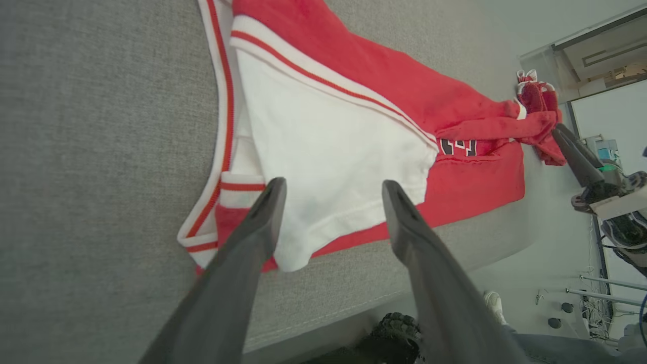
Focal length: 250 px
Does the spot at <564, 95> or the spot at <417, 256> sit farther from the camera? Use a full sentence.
Out of the spot at <564, 95> and the spot at <417, 256>, the one further from the camera is the spot at <564, 95>.
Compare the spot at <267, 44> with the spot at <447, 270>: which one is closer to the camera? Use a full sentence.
Measured from the camera, the closer of the spot at <267, 44> and the spot at <447, 270> is the spot at <447, 270>.
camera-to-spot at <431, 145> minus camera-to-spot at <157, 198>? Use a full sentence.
The spot at <431, 145> sits deeper in the scene than the spot at <157, 198>, by 74 mm.
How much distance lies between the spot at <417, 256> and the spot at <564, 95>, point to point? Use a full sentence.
distance from the spot at <417, 256> to the spot at <564, 95> is roughly 3718 mm
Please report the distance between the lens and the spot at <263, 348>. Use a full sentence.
The spot at <263, 348> lies at roughly 153 mm from the camera.
